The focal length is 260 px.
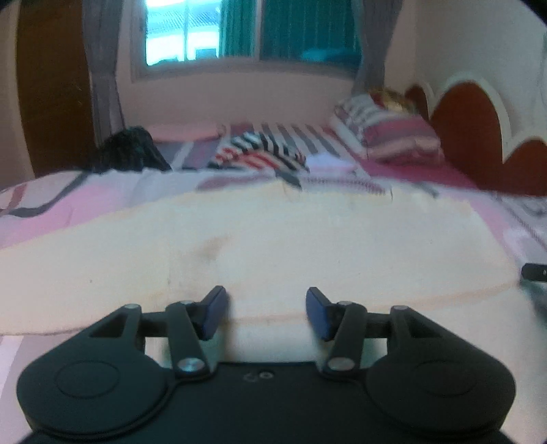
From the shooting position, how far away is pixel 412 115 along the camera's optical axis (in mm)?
1121

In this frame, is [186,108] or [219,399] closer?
[219,399]

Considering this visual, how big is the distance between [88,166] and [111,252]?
0.618m

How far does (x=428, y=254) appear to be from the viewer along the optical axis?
21.4 cm

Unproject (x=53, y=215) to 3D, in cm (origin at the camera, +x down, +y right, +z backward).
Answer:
(-2.0, -26.5, -23.2)

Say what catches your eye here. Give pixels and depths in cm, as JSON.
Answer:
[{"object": "cream garment", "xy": [273, 239], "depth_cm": 22.2}, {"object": "bed", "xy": [51, 205], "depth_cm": 24.9}, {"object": "headboard", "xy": [471, 136], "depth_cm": 100.3}]

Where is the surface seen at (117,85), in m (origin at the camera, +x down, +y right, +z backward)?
(-1.016, -1.037, -1.322)

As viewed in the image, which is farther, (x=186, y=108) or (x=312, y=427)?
(x=186, y=108)

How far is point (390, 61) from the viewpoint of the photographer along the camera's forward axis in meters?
1.427

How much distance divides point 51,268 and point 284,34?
6.159 feet

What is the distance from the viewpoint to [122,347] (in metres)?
0.061

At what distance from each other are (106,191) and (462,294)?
0.416m

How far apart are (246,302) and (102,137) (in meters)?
1.801

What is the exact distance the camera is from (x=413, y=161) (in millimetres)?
1157

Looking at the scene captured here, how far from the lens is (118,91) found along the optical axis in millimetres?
1348

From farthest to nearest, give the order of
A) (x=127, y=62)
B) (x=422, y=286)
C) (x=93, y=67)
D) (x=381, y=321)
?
(x=127, y=62), (x=93, y=67), (x=422, y=286), (x=381, y=321)

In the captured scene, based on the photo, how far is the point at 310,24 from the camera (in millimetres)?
1334

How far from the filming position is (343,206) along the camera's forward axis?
27.6 cm
